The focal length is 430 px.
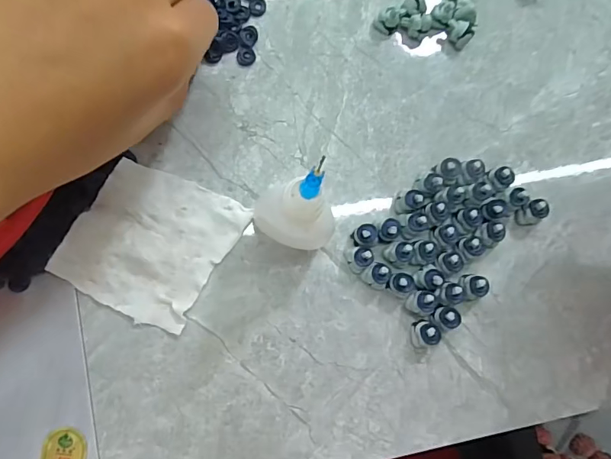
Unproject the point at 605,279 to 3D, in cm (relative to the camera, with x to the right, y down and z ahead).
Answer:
(14.5, 2.5, 22.1)

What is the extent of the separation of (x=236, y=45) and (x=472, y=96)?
0.407 feet

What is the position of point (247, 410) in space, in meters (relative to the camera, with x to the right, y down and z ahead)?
(-0.027, 0.082, 0.192)

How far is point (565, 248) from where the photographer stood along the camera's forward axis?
8.76 inches

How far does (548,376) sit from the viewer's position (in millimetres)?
212

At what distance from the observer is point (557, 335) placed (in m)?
0.215

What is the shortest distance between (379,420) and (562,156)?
16.0cm

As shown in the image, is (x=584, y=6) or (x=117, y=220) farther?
(x=584, y=6)

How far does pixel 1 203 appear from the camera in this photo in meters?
0.124

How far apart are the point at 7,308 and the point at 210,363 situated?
0.096m

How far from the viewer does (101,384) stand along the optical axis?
0.185 metres

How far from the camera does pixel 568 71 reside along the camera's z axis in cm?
23.8

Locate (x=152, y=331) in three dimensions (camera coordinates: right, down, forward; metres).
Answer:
(-0.070, 0.047, 0.191)

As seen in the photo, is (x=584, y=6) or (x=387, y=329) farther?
(x=584, y=6)

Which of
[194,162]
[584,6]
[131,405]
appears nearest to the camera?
[131,405]

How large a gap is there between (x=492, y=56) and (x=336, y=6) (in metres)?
0.085

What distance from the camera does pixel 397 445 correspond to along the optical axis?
198mm

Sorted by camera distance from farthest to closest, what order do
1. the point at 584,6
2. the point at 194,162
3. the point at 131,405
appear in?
1. the point at 584,6
2. the point at 194,162
3. the point at 131,405

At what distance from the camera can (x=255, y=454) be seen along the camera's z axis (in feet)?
0.622

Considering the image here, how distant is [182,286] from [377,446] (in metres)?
0.114

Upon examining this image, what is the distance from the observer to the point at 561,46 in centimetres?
24.1

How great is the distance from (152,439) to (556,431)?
1.425 ft
